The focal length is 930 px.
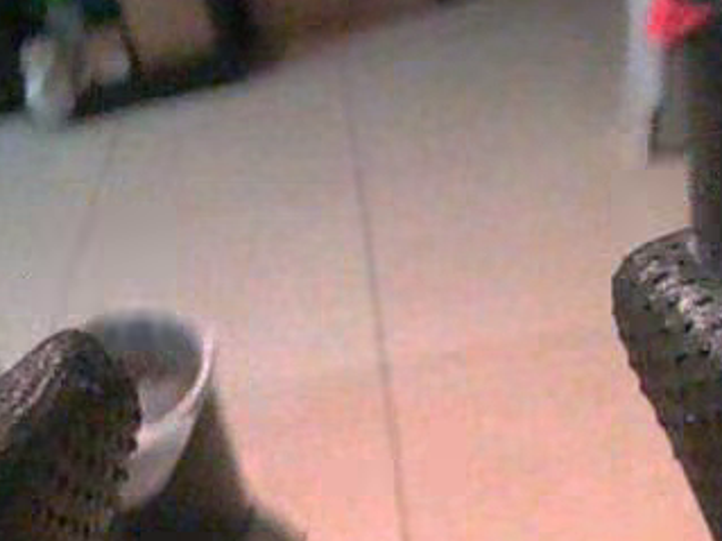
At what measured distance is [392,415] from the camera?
117.9 cm

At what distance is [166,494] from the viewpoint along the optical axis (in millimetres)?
910

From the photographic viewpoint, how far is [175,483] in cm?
90.8

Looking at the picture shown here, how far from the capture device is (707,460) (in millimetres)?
84

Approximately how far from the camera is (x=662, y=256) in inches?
4.08

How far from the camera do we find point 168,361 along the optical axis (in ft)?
3.414

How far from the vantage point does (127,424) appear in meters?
0.111

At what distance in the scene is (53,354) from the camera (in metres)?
0.096

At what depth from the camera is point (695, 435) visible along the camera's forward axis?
3.40 inches

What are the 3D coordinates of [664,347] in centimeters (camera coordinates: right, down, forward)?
(3.0, 0.8, 9.2)
